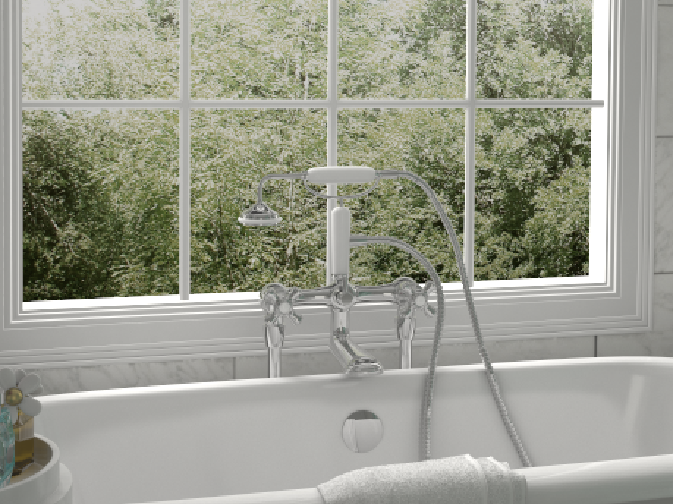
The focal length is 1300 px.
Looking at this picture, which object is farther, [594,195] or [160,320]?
[594,195]

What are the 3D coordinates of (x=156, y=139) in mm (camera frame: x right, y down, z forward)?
(-1139, -715, 8314)

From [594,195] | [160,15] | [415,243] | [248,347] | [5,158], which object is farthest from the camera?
[415,243]

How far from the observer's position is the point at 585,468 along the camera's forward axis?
8.12 ft

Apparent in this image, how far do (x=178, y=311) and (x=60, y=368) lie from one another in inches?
12.2

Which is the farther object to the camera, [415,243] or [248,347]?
[415,243]

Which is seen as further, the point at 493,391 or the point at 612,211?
the point at 612,211

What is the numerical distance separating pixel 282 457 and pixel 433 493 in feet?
2.80

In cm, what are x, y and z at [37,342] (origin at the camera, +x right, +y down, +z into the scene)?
(-72, 21, 325)

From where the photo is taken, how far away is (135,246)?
8389mm

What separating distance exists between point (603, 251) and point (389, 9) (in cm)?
521

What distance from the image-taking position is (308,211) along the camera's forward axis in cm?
862

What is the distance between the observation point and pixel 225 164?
8.44 meters

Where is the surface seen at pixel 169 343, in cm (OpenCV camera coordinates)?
(-41, 22, 333)

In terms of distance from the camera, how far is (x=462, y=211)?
29.1 ft

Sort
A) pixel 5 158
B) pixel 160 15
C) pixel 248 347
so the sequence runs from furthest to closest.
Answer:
pixel 160 15 > pixel 248 347 > pixel 5 158

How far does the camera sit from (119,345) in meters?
3.30

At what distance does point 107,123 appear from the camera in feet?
27.0

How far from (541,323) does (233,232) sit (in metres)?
5.12

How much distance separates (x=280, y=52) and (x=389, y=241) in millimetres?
5334

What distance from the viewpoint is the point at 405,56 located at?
28.3 feet

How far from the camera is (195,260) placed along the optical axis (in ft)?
27.9

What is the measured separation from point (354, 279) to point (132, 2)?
2.32 metres
